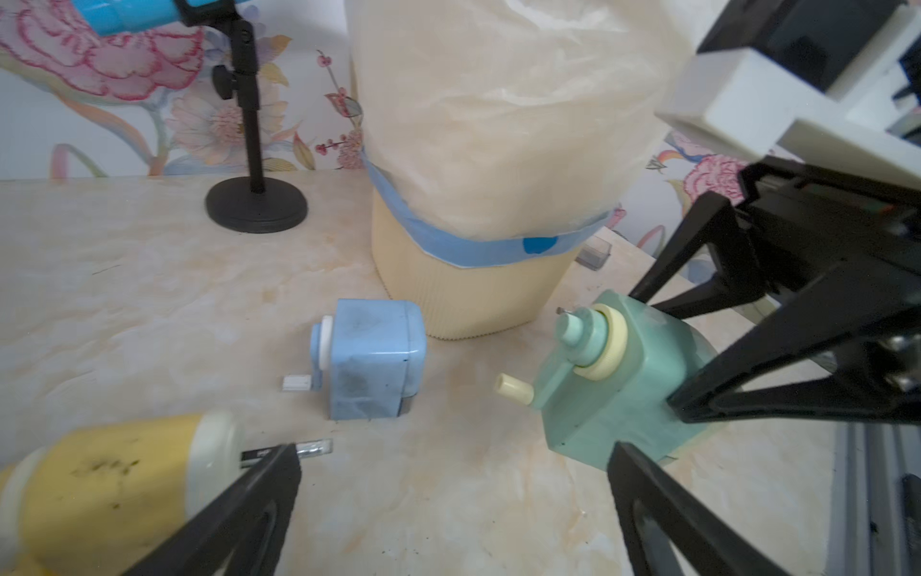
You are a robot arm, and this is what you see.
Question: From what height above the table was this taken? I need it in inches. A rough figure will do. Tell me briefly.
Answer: It's 10 inches up.

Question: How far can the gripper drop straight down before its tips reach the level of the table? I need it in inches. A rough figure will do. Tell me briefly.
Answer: The tips are 6 inches up.

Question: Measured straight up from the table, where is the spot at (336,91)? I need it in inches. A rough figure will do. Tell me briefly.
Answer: Its height is 4 inches.

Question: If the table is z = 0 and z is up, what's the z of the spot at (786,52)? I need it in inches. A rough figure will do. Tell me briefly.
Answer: It's 10 inches up.

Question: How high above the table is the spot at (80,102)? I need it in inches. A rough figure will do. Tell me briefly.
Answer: Its height is 3 inches.

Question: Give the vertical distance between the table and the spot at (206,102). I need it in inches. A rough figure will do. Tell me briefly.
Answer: It's 3 inches up.

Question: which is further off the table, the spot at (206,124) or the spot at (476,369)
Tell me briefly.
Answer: The spot at (206,124) is higher.

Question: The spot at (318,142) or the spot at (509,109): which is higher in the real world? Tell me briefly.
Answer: The spot at (509,109) is higher.

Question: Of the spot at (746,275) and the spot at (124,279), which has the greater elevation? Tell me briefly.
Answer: It's the spot at (746,275).

